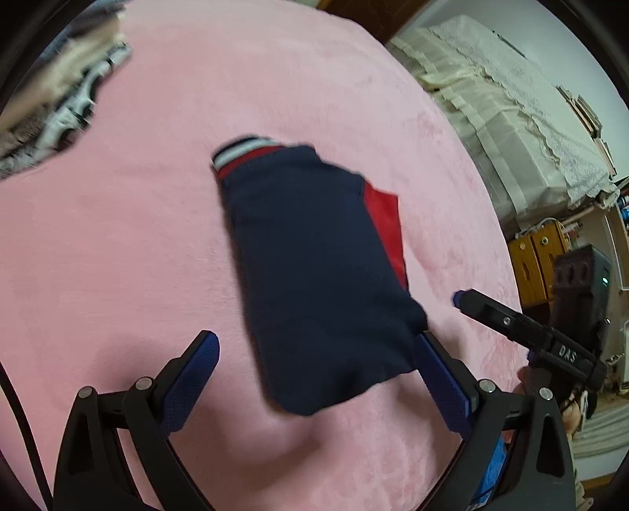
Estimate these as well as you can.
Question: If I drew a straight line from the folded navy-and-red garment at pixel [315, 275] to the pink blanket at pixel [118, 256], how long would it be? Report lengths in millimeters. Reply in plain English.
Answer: It's about 154mm.

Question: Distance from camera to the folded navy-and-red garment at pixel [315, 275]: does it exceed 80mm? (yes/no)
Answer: yes

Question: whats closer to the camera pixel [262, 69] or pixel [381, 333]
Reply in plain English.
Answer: Pixel [381, 333], it seems.

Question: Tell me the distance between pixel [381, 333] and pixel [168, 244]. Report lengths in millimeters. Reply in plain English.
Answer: ~179mm

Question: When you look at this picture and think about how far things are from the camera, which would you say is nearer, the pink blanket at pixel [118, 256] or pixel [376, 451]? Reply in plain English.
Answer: The pink blanket at pixel [118, 256] is in front.

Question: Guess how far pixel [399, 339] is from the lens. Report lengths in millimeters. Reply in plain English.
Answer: Around 181mm.

